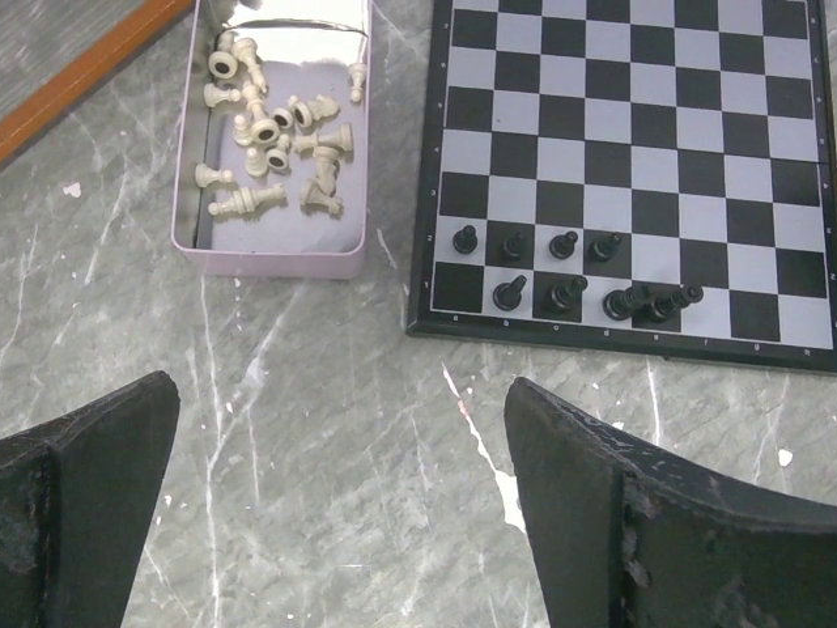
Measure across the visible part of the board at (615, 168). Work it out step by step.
Real size ≈ 27.9 cm
Edge pixels: (421, 153), (836, 187)
Size in the image = √((836 - 421)² + (187 - 153)²) = 416 px
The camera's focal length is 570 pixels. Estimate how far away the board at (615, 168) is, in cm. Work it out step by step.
Depth = focal length × real size / size in the image = 570 × 27.9 / 416 = 38.2 cm
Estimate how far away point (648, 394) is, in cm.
36.2
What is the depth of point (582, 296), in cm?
35.9
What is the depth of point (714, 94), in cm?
38.8
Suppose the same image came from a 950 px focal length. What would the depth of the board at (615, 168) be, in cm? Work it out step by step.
Depth = focal length × real size / size in the image = 950 × 27.9 / 416 = 63.7 cm
